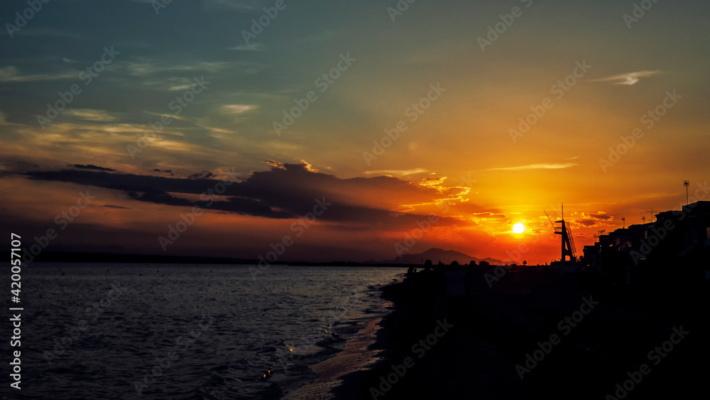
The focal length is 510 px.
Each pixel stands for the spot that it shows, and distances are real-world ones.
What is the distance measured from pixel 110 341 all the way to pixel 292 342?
865 cm

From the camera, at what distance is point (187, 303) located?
155 feet

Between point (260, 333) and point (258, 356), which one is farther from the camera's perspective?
point (260, 333)

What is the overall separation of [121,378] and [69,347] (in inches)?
300

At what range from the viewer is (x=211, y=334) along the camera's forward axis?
86.7ft

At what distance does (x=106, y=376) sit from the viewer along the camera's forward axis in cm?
1634

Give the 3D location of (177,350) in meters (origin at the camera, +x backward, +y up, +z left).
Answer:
(-21.28, -6.30, 7.41)

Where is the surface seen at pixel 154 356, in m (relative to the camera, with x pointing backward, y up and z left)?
(-19.97, -6.13, 7.87)

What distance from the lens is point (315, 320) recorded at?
32688 millimetres

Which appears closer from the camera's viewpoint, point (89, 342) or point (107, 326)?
point (89, 342)

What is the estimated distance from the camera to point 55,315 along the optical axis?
3569cm

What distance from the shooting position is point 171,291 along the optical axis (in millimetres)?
67938

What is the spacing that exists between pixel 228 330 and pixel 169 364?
9898 mm

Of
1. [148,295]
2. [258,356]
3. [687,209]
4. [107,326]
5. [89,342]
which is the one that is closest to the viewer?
[258,356]

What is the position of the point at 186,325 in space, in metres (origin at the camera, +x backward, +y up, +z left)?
(-30.50, -7.49, 10.11)

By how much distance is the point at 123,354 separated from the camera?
2053cm

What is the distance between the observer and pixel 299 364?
17.5m

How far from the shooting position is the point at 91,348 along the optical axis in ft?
71.6

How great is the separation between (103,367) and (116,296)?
141 feet

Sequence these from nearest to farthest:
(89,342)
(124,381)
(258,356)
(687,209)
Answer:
1. (124,381)
2. (258,356)
3. (89,342)
4. (687,209)

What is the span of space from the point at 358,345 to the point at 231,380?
6.75 metres

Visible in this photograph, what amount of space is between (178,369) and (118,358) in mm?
3704

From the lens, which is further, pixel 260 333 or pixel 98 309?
pixel 98 309
